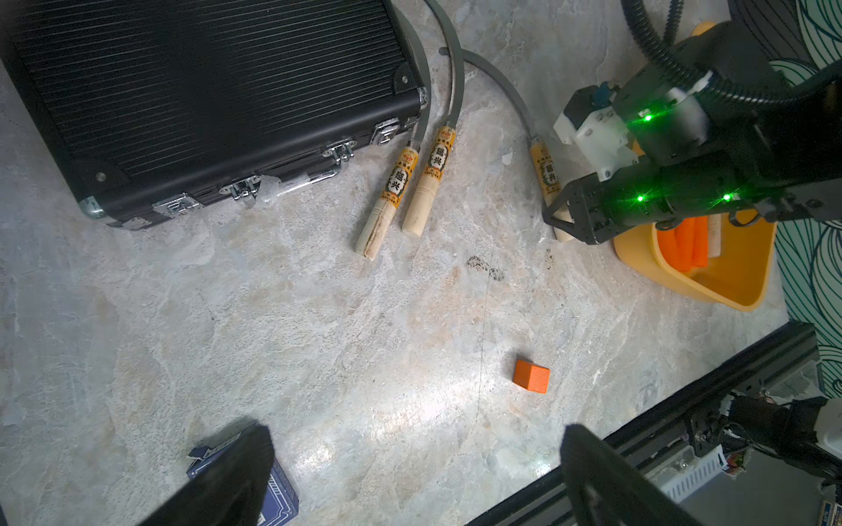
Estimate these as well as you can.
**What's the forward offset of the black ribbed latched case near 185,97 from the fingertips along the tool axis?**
20.2 cm

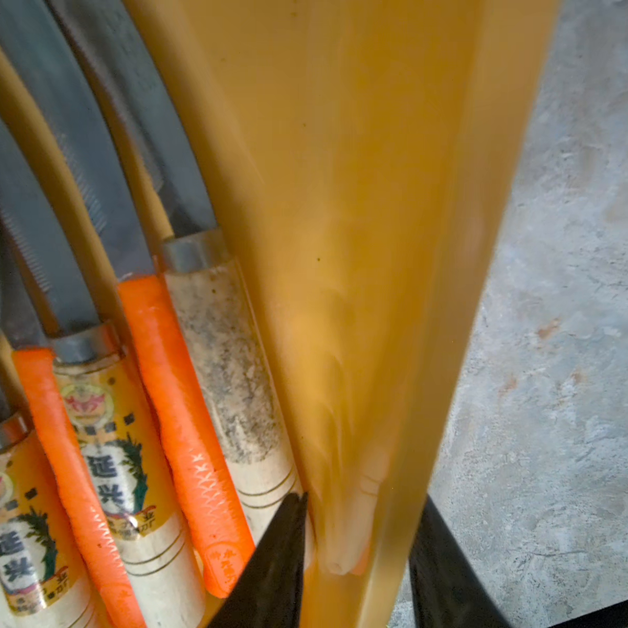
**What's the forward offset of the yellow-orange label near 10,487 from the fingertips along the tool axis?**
1.6 cm

